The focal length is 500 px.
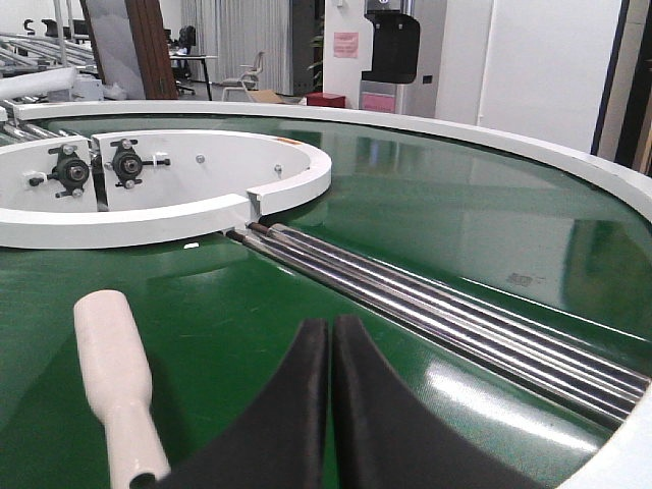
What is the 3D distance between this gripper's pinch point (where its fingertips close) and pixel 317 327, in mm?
8

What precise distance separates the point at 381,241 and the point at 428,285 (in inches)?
5.27

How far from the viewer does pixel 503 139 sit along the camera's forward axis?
4.157 feet

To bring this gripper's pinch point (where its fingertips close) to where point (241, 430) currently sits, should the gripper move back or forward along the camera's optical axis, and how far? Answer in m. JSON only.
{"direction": "back", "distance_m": 0.042}

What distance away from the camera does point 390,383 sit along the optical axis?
0.294 ft

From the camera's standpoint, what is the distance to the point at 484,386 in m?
0.396

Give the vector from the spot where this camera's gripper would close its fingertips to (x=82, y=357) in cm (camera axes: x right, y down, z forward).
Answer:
(-16.0, 5.7, 21.2)

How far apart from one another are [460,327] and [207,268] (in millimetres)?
284

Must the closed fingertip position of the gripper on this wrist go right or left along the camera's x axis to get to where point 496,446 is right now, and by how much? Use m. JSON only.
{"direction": "right", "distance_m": 0.114}

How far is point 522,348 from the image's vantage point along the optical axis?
17.43 inches

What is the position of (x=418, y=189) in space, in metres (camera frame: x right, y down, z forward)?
(0.168, -0.065, 0.914)

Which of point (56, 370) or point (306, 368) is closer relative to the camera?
point (306, 368)

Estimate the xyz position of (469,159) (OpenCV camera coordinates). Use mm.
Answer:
(330, -152, 1159)

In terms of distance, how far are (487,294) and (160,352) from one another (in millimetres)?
334

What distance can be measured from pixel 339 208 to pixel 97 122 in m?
0.971

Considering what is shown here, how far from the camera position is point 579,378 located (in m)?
0.394

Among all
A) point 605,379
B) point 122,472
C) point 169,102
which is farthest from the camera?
point 169,102

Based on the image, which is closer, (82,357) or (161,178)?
(82,357)

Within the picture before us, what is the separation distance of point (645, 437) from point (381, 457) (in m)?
0.288

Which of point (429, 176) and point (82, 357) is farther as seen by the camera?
point (429, 176)

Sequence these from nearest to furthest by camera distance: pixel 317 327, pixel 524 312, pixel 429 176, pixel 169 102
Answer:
1. pixel 317 327
2. pixel 524 312
3. pixel 429 176
4. pixel 169 102

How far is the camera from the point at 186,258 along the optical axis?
1.955 feet

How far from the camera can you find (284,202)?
2.434ft

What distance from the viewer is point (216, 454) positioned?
0.072 metres

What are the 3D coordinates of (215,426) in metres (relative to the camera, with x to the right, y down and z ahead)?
(-0.075, 0.138, 0.346)

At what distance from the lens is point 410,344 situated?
44.5 centimetres

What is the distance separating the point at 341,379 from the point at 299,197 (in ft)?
2.214
